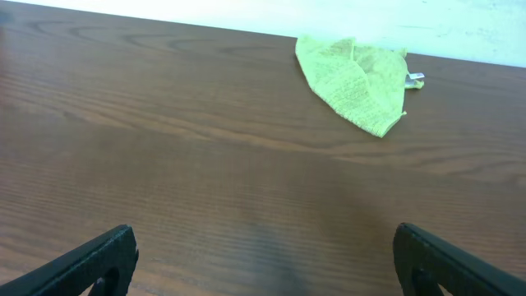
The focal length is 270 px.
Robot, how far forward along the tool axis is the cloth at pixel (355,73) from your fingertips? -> 34.1 cm.
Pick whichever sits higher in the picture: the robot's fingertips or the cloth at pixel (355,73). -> The cloth at pixel (355,73).
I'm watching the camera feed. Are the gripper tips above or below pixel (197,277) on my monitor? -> Above.
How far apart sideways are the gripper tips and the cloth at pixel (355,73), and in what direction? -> Right: 14.1 cm.
